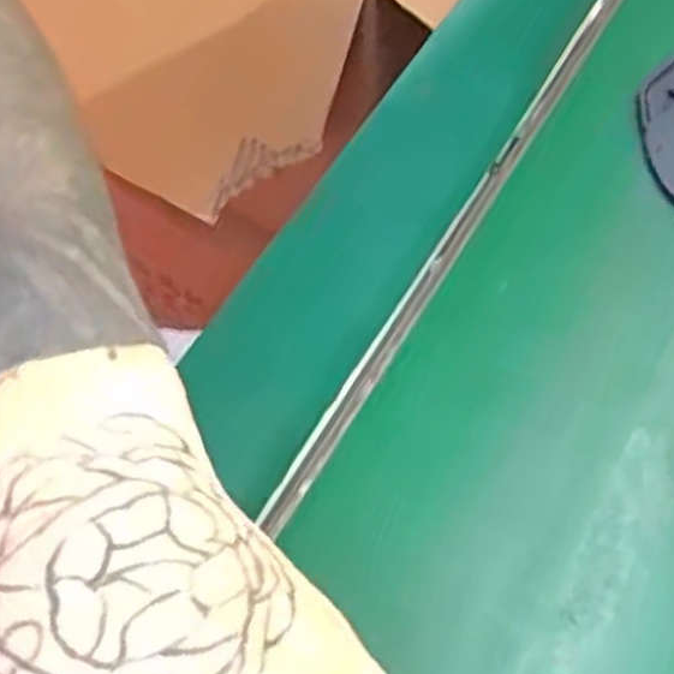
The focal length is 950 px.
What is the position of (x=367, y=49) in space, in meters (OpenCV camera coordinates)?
(0.018, -0.178, 0.570)

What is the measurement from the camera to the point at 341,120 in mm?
626

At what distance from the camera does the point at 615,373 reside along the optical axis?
0.319 meters

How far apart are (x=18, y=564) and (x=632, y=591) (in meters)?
0.173

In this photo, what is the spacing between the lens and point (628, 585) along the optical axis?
0.287 metres

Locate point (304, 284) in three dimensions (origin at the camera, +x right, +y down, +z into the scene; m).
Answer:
(-0.014, -0.024, 0.416)

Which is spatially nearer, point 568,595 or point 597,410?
point 568,595

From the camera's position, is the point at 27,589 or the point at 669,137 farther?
the point at 669,137

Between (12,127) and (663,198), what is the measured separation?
8.97 inches

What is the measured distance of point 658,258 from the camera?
0.332m

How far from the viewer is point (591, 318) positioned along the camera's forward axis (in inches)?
12.83

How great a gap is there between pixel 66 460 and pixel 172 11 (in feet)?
1.584

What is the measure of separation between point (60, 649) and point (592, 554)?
0.158 meters

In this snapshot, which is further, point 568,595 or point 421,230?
point 421,230

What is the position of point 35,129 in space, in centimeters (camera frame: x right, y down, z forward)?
(-9.6, -6.7, 30.4)

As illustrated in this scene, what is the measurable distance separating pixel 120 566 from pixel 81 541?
0.034 feet

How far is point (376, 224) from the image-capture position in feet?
1.301

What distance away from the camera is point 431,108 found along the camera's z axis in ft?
1.200

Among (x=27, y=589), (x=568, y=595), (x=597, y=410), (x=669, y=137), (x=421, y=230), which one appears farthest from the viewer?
(x=421, y=230)

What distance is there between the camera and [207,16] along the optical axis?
24.56 inches

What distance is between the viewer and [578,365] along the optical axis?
31.9cm

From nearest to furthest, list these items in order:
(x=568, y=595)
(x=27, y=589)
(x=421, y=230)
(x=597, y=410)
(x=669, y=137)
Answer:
(x=27, y=589)
(x=568, y=595)
(x=597, y=410)
(x=669, y=137)
(x=421, y=230)
